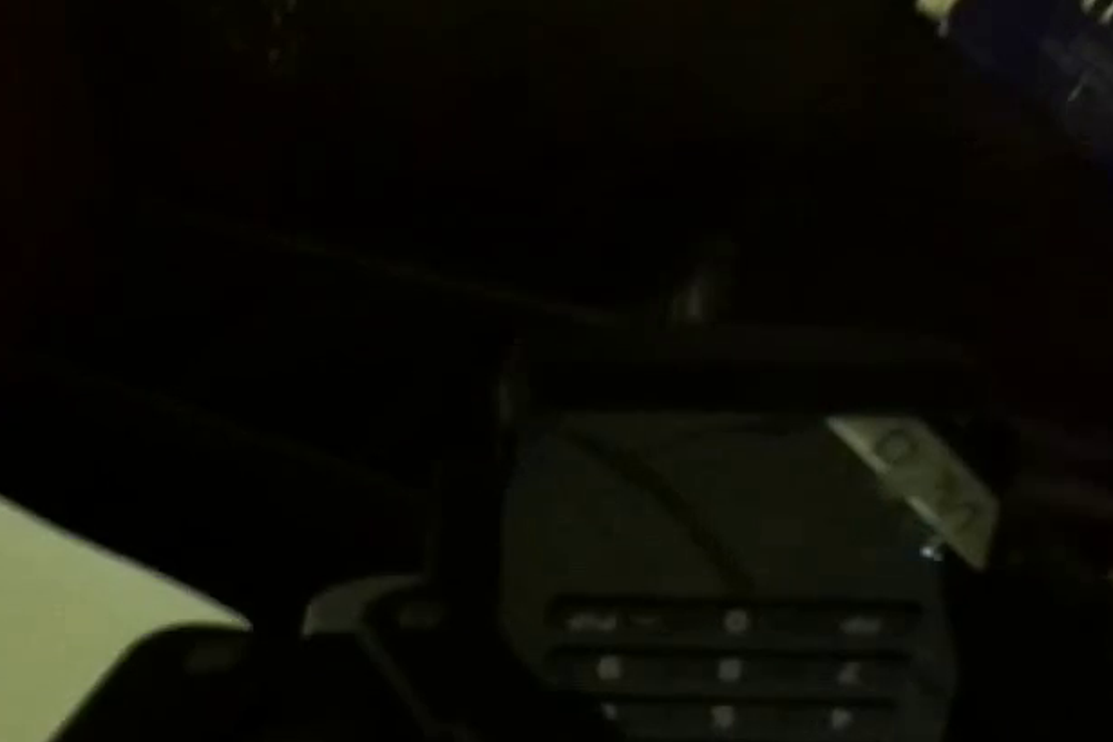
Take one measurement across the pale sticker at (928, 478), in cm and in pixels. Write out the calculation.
Physical size ≈ 2.1 cm
Opposite edges: (868, 416), (993, 545)
Apparent size = √((993 − 868)² + (545 − 416)²) = 180 px
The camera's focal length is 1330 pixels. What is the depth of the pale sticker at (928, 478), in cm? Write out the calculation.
Depth = focal length × physical size ÷ apparent size = 1330 × 2.1 ÷ 180 = 15.5 cm
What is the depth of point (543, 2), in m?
0.571
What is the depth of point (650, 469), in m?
0.158
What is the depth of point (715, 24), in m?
0.534
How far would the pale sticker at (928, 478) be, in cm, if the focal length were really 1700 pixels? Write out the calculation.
Depth = focal length × physical size ÷ apparent size = 1700 × 2.1 ÷ 180 = 19.8 cm
